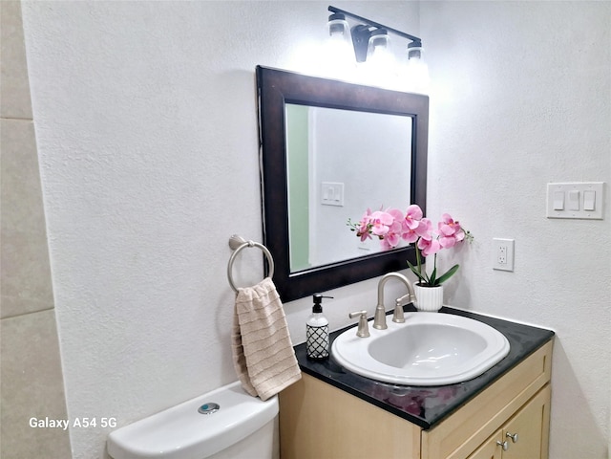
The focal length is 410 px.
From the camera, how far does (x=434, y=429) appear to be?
3.05 ft

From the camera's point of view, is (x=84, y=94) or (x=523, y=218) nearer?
(x=84, y=94)

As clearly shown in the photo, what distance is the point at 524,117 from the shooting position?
141cm

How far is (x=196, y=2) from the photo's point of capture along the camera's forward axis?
1025mm

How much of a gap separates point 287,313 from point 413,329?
47 cm

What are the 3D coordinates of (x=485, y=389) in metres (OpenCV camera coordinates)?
(0.47, 0.42, 1.09)

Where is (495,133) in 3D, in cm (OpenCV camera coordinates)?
(68, -34, 148)

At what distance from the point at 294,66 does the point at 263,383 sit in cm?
91

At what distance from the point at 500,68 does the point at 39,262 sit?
1505mm

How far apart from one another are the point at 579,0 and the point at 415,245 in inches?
36.9

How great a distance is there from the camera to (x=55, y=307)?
85cm

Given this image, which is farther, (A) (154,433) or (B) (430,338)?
(B) (430,338)

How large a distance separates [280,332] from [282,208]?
1.17ft

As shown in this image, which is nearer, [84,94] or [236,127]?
[84,94]

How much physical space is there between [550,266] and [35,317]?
1.48 metres

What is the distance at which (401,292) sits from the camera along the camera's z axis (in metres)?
1.69

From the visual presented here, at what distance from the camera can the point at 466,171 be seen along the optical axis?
1.58 m

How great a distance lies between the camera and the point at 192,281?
1061 millimetres

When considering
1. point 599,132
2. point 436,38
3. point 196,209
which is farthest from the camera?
point 436,38

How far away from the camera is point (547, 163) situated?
137cm

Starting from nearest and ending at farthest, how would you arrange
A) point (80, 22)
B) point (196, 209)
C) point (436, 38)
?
point (80, 22), point (196, 209), point (436, 38)

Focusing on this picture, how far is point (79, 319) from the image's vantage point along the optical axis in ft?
2.90

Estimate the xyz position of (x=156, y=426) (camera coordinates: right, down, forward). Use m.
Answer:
(-0.35, 0.46, 0.97)
